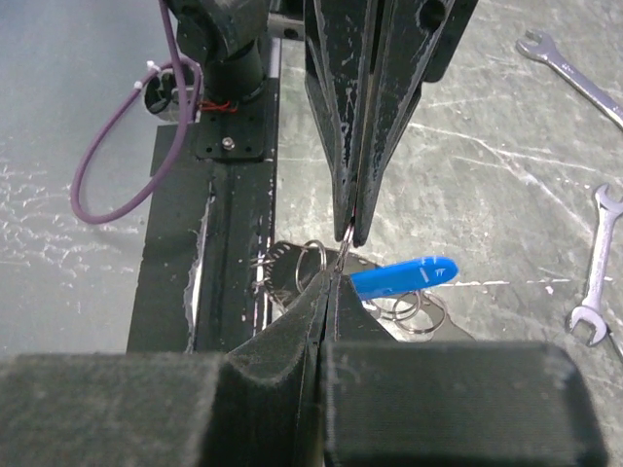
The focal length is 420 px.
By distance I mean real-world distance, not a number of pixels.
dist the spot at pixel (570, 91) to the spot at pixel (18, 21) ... 68 centimetres
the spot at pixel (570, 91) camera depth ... 47 centimetres
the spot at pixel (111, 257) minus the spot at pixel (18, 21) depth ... -15 centimetres
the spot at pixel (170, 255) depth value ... 40 centimetres
